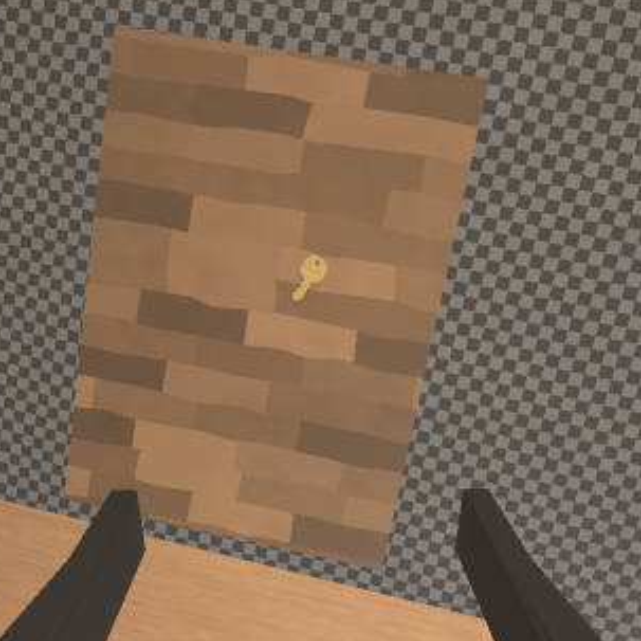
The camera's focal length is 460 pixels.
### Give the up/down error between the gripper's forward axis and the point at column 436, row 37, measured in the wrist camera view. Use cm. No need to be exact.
Up 16 cm

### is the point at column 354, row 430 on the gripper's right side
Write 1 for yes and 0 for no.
1

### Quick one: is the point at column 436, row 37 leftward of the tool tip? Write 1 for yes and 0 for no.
0

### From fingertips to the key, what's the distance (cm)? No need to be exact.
27 cm

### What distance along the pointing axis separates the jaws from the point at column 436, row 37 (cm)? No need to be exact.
30 cm

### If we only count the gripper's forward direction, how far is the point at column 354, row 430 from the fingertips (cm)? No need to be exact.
24 cm

